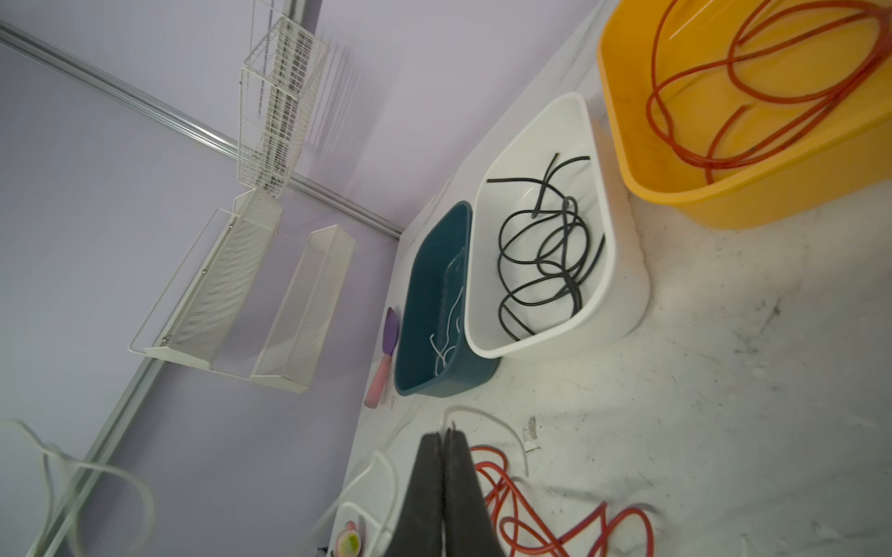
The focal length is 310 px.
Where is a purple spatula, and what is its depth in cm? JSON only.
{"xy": [373, 389], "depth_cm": 58.3}
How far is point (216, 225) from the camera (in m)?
0.709
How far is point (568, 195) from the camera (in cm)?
35.1
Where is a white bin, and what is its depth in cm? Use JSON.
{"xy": [562, 130], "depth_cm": 34.8}
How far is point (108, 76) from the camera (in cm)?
68.2
